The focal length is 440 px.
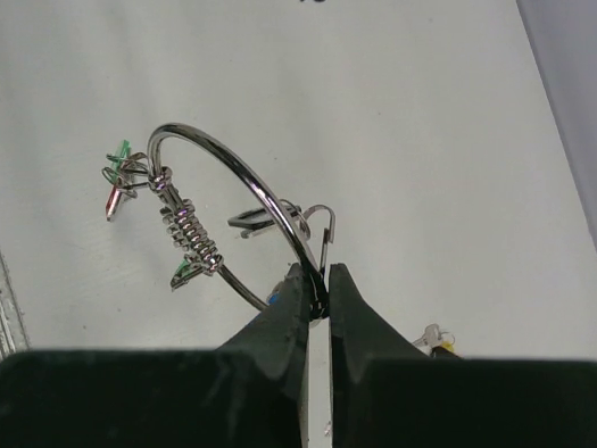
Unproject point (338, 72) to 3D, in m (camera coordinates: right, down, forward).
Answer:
(0.046, -0.176, 0.508)

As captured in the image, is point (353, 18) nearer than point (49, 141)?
No

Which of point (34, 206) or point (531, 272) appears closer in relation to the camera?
point (34, 206)

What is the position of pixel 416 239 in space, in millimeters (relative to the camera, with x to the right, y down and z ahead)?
(140, 18, 517)

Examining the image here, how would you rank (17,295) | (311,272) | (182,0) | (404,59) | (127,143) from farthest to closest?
(404,59), (182,0), (127,143), (17,295), (311,272)

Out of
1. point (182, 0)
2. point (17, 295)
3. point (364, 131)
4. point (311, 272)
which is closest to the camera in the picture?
point (311, 272)

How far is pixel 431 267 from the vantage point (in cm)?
52.0

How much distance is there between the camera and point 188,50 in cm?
44.8

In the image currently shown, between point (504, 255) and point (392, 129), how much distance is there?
22.4cm

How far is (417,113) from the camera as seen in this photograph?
543 millimetres

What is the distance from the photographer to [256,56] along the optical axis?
47.4 cm

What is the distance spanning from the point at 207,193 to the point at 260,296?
0.113 metres

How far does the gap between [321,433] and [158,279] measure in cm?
22.3

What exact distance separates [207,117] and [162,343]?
0.721ft

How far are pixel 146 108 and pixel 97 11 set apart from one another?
0.100 metres

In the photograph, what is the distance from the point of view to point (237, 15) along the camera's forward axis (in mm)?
472

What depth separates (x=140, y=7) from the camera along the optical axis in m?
0.436

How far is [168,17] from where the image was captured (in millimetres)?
445

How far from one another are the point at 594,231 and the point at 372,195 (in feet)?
1.269

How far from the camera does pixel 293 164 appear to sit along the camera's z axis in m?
0.473

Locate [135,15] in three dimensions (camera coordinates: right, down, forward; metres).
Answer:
(-0.157, -0.202, 0.434)

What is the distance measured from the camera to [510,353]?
54.6cm
